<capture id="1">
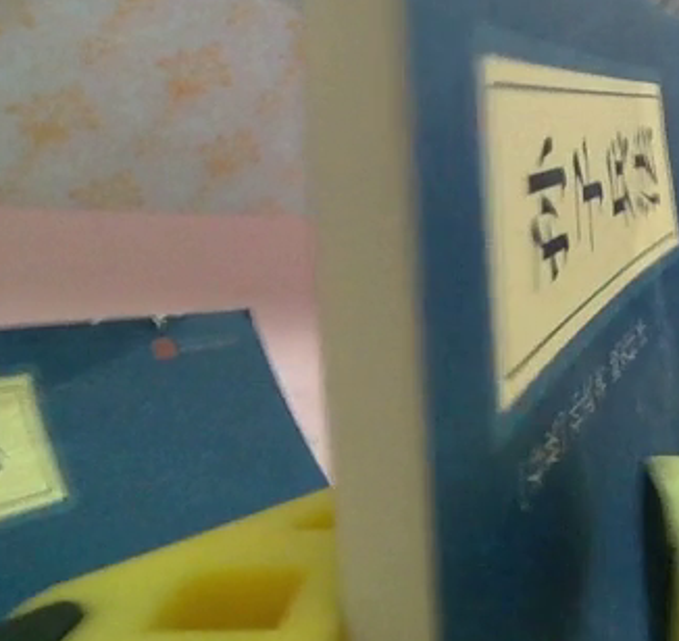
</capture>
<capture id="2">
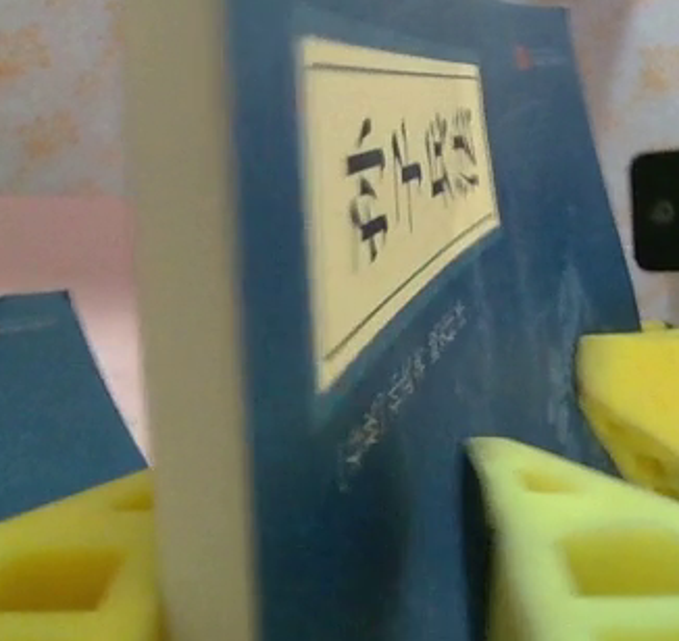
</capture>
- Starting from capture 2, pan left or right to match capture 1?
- left
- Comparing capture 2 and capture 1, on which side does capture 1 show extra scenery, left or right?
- left
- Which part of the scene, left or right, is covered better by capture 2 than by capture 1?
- right
